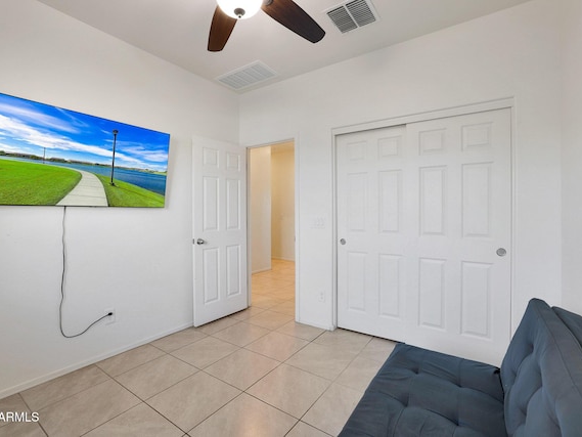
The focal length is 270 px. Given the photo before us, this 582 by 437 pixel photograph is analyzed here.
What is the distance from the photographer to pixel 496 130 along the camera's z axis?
87.4 inches

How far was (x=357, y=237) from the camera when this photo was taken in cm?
291

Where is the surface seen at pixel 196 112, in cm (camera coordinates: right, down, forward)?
(-110, -124, 321)

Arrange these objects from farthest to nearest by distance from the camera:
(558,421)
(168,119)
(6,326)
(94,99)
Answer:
1. (168,119)
2. (94,99)
3. (6,326)
4. (558,421)

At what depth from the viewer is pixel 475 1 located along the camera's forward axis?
2.06 m

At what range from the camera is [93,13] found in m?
2.21

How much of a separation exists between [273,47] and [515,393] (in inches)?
118

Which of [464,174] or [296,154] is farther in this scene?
[296,154]

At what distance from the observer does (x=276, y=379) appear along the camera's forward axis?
2135 mm

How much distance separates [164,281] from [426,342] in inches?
105

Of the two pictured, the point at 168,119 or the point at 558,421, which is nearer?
the point at 558,421

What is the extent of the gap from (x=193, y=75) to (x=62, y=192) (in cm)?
188

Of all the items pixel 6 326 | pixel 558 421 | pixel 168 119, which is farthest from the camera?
pixel 168 119

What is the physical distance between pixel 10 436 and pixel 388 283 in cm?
292

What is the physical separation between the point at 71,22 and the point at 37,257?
1911 millimetres

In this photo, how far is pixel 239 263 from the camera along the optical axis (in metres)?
3.57

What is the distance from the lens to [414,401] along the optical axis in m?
1.25

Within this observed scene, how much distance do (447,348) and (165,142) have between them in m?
3.33

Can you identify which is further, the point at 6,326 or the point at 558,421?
the point at 6,326

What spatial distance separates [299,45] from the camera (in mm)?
2606

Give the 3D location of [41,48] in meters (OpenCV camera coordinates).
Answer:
(-1.91, -1.30, 2.11)

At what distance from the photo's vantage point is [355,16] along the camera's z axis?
7.30 feet

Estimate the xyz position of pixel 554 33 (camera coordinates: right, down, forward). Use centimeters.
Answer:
(191, -134, 197)
